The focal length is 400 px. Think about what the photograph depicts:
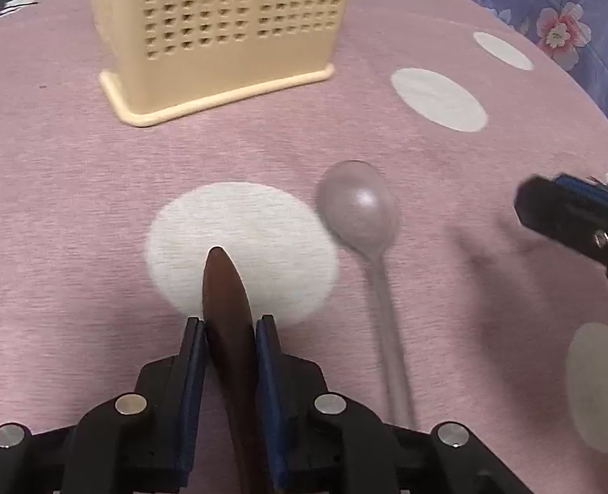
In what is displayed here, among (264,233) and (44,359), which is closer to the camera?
(44,359)

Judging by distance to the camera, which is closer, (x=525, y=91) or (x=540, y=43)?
(x=525, y=91)

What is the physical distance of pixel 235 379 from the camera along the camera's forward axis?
0.373ft

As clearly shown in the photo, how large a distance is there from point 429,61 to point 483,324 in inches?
8.39

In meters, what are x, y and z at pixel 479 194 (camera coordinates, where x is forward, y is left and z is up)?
(0.199, -0.095, 0.027)

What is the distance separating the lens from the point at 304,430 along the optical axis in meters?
0.077

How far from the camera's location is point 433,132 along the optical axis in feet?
0.726

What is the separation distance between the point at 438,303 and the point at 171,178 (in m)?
0.123

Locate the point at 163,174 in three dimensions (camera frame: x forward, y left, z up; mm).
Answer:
(163, 60, 31)

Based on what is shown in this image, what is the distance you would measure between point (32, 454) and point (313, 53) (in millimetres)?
222

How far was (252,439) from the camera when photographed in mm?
106

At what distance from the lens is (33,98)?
0.176 m

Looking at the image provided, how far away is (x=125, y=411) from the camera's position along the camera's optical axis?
2.79 inches

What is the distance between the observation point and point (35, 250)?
0.424 feet

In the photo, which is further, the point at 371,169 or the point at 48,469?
the point at 371,169

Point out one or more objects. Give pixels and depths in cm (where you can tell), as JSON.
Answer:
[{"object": "metal spoon", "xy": [226, 303], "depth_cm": 12.4}, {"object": "clear plastic spoon", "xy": [360, 213]}]

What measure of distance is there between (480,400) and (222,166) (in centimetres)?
14.5

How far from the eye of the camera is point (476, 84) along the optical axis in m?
0.275
